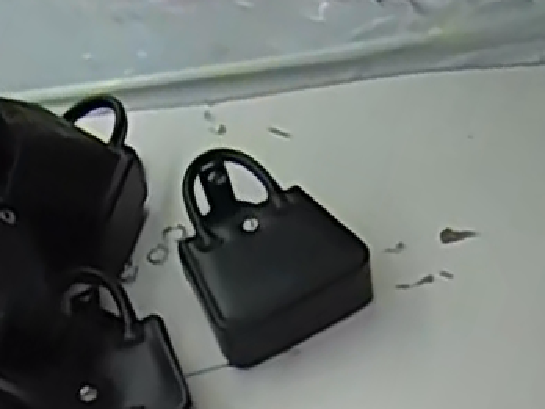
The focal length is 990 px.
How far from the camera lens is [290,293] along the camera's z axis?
43.2cm

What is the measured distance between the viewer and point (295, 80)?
23.09 inches

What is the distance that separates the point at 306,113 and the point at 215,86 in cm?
6.1

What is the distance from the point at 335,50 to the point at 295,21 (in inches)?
2.20

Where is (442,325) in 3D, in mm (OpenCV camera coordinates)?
(78, 55, 449)

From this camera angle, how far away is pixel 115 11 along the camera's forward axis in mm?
677

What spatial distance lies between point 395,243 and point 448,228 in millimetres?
27

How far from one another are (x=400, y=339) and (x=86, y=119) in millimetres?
211

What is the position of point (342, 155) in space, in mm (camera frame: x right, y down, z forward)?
(38, -26, 542)

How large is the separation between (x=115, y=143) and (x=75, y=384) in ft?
0.56

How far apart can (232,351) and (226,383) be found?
0.047 feet

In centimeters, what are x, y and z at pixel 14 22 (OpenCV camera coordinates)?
(-17.9, -12.6, 69.0)

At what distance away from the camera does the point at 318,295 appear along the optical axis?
43.5cm

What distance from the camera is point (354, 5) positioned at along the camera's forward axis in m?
0.64

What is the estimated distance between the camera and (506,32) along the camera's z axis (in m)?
0.59

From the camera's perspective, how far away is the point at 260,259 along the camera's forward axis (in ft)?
1.47

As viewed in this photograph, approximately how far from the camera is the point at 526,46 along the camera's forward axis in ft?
1.91

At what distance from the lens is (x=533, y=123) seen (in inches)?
21.32
